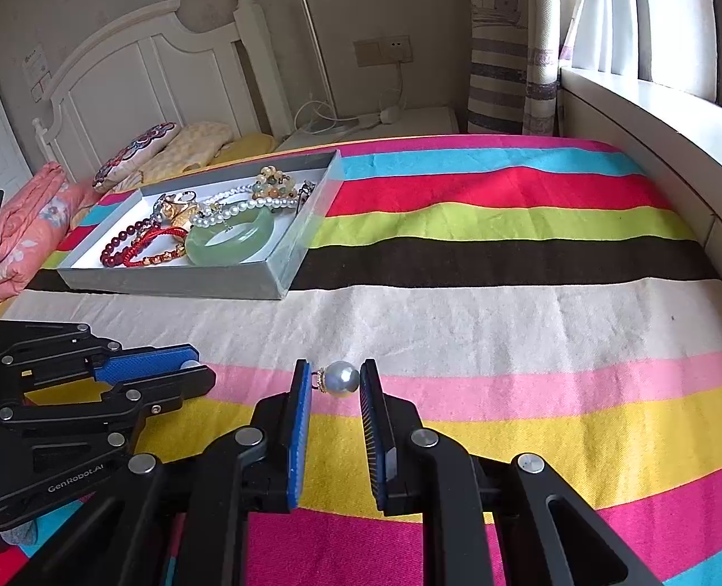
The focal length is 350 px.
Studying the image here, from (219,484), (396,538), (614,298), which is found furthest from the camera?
(614,298)

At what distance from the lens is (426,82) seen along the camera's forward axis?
2.980ft

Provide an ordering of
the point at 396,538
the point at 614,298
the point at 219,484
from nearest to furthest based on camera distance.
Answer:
the point at 219,484 → the point at 396,538 → the point at 614,298

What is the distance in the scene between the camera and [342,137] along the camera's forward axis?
85.4 centimetres

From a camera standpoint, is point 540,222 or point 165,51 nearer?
point 540,222

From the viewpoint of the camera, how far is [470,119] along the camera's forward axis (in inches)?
28.05

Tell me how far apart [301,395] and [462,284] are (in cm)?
12.9

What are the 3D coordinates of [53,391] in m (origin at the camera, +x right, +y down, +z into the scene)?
(-0.237, 0.079, 0.181)

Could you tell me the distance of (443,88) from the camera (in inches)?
35.84

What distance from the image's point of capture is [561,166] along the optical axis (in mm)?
283

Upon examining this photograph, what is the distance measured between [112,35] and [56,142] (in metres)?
0.798

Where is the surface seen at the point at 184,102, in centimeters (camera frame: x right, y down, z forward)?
(-63.7, -70.8, 101.4)

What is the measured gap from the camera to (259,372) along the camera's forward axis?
0.174m

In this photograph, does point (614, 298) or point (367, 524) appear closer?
point (367, 524)

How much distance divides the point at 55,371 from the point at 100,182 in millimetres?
1102

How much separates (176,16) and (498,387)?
138.1cm

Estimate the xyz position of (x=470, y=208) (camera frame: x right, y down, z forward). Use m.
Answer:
(0.083, -0.063, 0.247)

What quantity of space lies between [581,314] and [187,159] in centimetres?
106.5

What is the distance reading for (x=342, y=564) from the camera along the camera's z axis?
100 mm

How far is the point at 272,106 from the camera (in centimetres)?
99.7

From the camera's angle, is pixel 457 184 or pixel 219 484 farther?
pixel 457 184

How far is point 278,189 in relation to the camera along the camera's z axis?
313 mm

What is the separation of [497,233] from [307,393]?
180 millimetres
